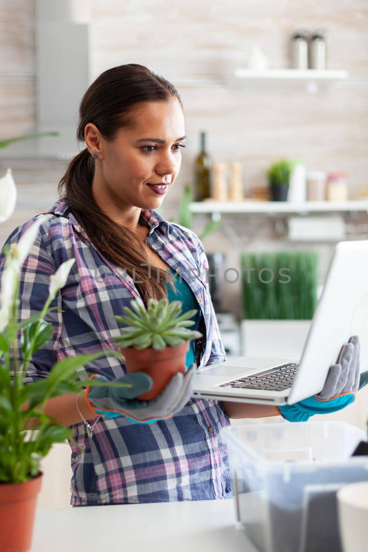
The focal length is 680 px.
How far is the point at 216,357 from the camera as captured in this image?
1.46m

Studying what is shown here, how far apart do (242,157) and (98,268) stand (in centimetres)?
219

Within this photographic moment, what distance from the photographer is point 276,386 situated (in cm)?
109

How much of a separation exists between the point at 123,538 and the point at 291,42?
2913 mm

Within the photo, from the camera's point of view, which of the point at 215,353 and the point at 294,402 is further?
the point at 215,353

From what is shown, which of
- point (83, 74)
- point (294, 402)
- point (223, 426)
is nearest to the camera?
point (294, 402)

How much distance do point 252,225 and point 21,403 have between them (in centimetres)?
270

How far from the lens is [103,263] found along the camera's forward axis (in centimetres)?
131

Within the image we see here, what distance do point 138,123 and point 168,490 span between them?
28.2 inches

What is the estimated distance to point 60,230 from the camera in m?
1.29

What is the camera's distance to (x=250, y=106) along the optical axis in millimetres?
3341

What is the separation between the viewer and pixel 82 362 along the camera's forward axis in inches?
31.6

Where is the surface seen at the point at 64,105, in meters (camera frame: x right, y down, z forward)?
(-0.54, -0.77, 3.07)

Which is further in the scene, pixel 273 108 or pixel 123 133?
pixel 273 108

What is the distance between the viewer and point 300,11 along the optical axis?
331 cm

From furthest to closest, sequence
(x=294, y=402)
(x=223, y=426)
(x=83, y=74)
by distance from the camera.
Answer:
(x=83, y=74) > (x=223, y=426) > (x=294, y=402)

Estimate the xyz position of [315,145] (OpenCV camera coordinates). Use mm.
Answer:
(664, -658, 3395)

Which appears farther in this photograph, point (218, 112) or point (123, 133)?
point (218, 112)

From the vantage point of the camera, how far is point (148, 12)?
323cm

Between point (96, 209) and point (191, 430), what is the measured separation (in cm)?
48

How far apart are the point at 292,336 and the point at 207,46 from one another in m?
1.46

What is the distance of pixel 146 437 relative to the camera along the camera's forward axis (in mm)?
1249

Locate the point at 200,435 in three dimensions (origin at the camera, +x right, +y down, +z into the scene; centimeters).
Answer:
(3, 30, 129)
